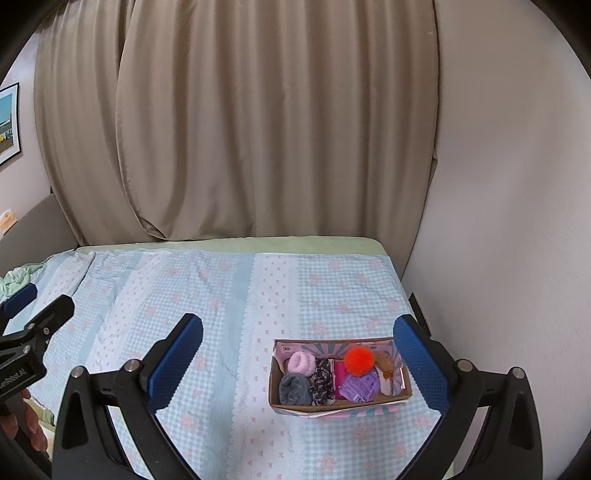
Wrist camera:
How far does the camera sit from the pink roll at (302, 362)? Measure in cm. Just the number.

49.6

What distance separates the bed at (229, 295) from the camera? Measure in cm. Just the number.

73.9

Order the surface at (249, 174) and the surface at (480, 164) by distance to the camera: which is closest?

surface at (480, 164)

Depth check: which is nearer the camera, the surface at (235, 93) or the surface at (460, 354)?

surface at (460, 354)

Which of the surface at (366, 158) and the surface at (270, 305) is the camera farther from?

surface at (366, 158)

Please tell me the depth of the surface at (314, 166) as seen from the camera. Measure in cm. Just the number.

85.6

